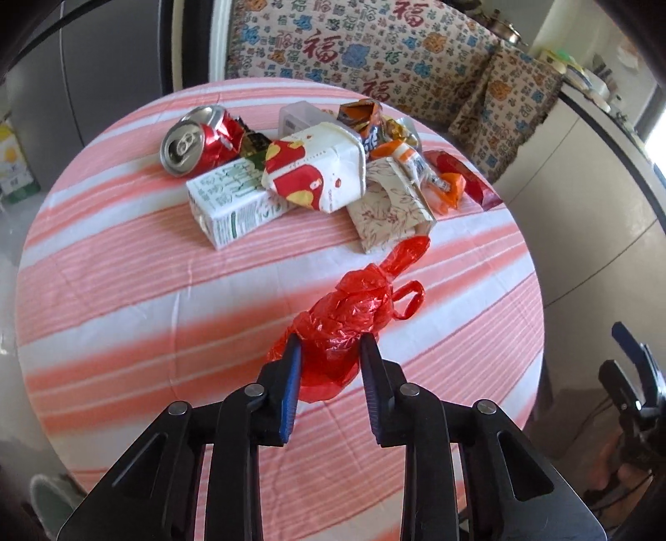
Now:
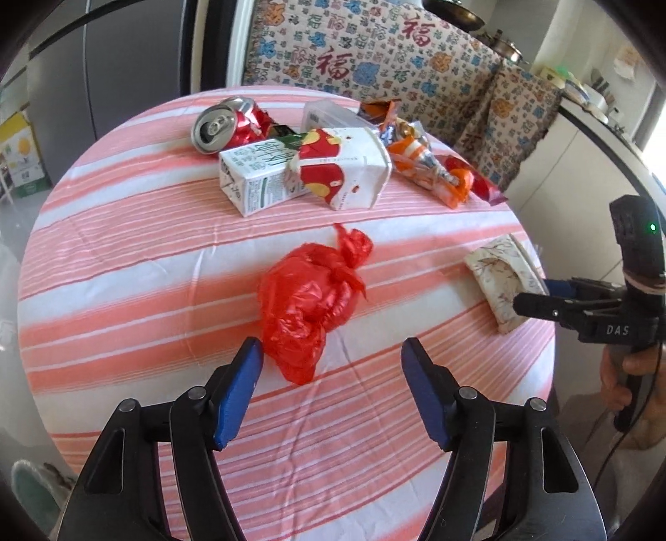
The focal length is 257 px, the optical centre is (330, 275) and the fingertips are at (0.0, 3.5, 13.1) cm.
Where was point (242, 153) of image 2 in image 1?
[209, 182]
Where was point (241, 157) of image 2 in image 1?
[208, 189]
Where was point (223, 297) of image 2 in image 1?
[203, 341]
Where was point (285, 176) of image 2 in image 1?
[256, 204]
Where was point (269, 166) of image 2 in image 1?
[236, 199]
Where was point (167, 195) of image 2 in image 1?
[142, 227]
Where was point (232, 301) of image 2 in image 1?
[212, 346]
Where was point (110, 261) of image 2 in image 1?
[95, 306]
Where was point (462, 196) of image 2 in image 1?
[453, 203]
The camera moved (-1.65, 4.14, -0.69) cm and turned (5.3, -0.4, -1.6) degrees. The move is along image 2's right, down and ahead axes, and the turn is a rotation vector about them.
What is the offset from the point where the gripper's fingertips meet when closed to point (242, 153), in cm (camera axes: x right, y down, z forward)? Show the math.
In image 1: (209, 182)
Lens distortion: too large to triangulate
Depth ≈ 18.1 cm
Right of the camera ≈ -7.0 cm
Down from the camera ≈ -9.8 cm
From the fingertips = (right, down, depth) - fingertips = (-7.0, -9.8, 18.1) - (0.0, 3.5, 13.1) = (-7.0, -13.3, 5.0) cm
Would closing now pinch that exact spot? no
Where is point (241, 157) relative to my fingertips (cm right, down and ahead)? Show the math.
In image 1: (208, 189)
Lens distortion: large, but it mostly cancels out here
With the camera's turn undone = (208, 189) rotated by (-5.3, 0.4, 1.6) degrees = (215, 212)
Disparity in y = 212 - 157 = 55 px
Pixels from centre = 212 - 275 = -63 px
Depth = (focal length · move down - pixels from centre · move ahead) / disparity = (257 · 4.14 - (-63) · (-0.69)) / 55 = (1063.98 - 43.47) / 55 = 1020.51 / 55 = 18.6 cm
Right of the camera ≈ -7.2 cm
Down from the camera ≈ -9.6 cm
From the fingertips = (right, down, depth) - fingertips = (-7.2, -9.6, 18.6) - (0.0, 3.5, 13.1) = (-7.2, -13.1, 5.5) cm
Would closing now pinch that exact spot? no
